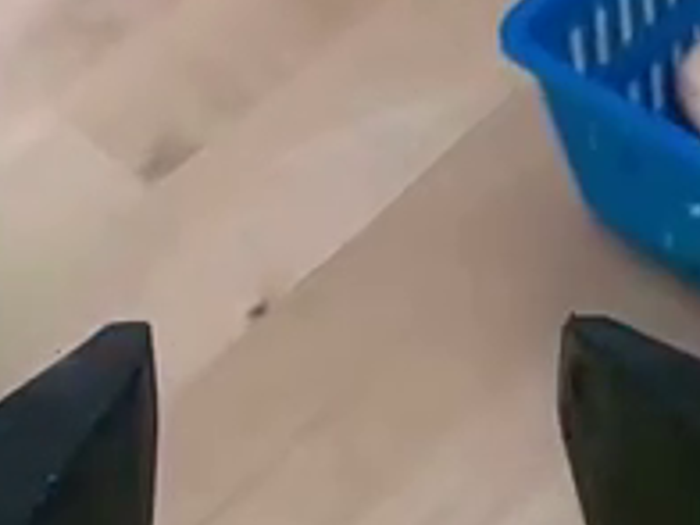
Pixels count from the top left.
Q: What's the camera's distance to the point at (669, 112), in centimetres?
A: 25.8 centimetres from the camera.
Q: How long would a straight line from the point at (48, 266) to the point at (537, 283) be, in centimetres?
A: Roughly 11.1 centimetres in a straight line.
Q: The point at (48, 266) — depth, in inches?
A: 10.5 inches, roughly.
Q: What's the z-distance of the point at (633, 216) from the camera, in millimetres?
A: 233 millimetres or so.
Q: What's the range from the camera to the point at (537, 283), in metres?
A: Its depth is about 0.246 metres.
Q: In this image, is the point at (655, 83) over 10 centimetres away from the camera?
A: Yes.
